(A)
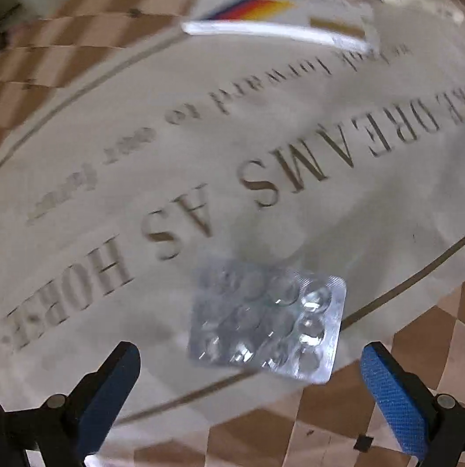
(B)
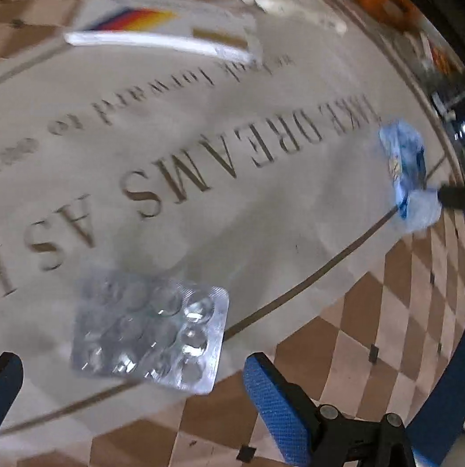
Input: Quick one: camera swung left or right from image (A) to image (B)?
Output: right
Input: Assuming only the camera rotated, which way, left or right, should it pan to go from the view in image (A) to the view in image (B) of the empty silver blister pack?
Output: right
